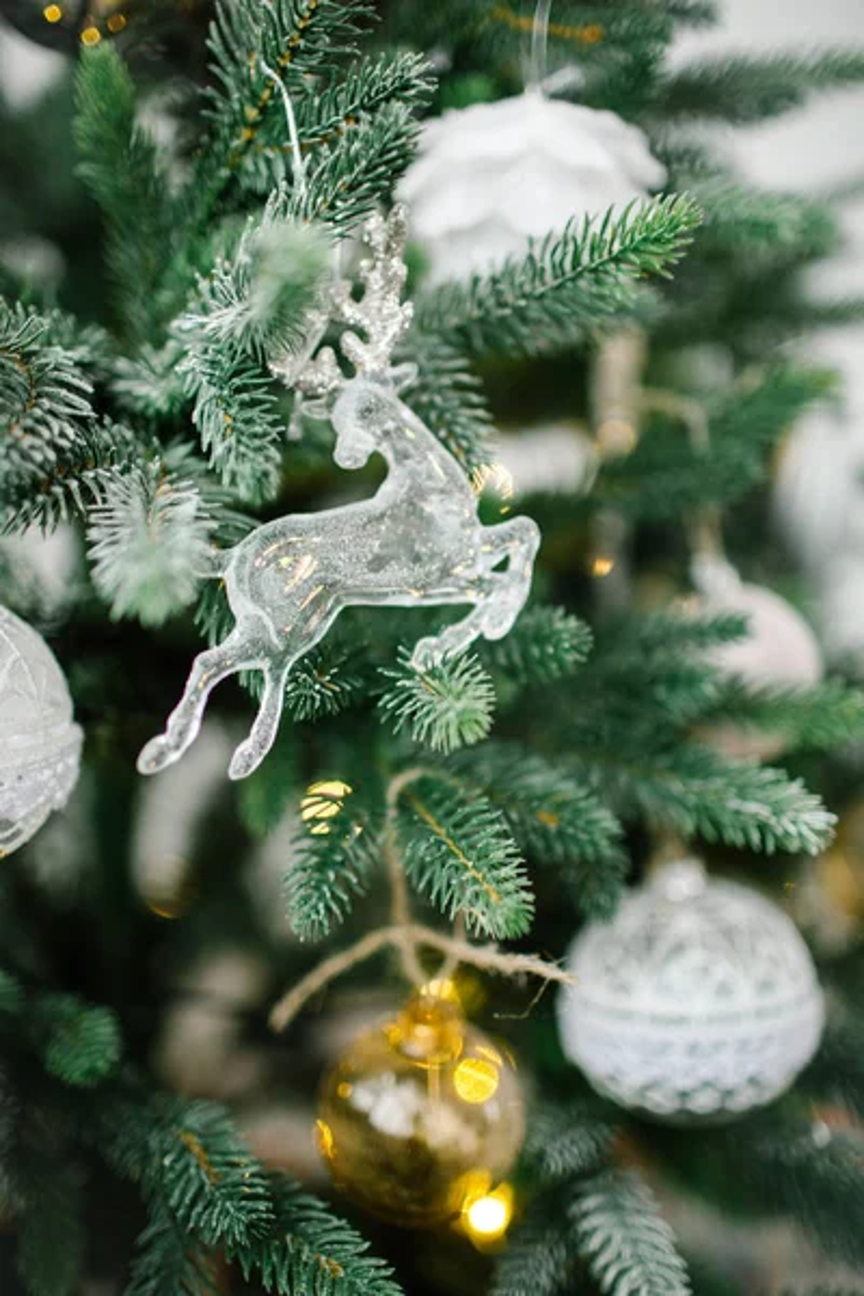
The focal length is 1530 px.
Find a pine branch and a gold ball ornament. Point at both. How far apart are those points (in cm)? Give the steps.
Pine branch: pixel (126, 193), depth ≈ 40.4 cm
Gold ball ornament: pixel (422, 1115), depth ≈ 42.2 cm
Gap in the image plane ≈ 26.1 cm
Depth gap = 42.2 − 40.4 = 1.8 cm
Straight-line distance = √(gap in the image plane² + depth gap²) = √(26.1² + 1.8²) = 26.2 cm
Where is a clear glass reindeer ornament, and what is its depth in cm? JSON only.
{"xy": [359, 536], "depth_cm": 35.1}
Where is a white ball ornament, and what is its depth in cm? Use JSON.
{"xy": [517, 178], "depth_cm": 41.8}
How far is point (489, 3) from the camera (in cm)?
46.2
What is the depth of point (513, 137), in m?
0.420
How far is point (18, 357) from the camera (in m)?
0.332
